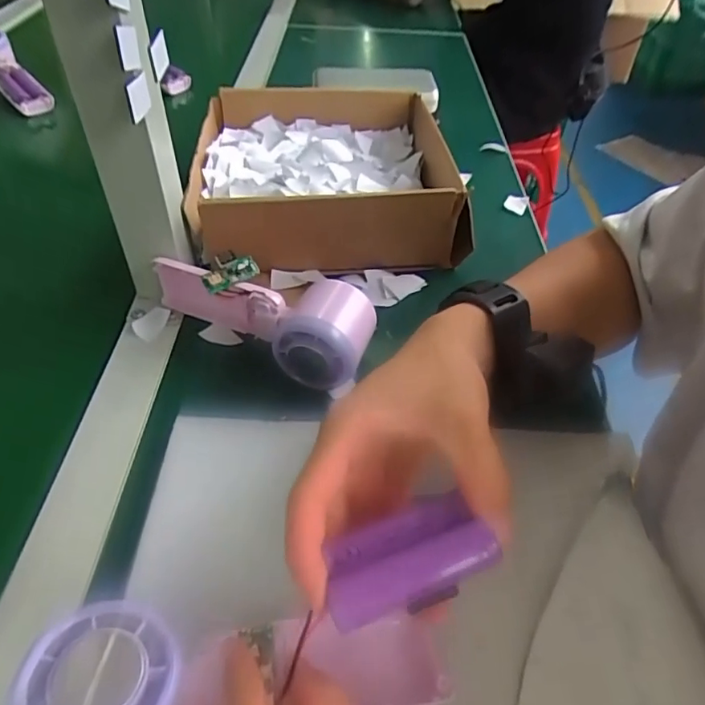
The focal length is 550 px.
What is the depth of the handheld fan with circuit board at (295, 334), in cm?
38.7
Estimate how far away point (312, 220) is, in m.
0.469
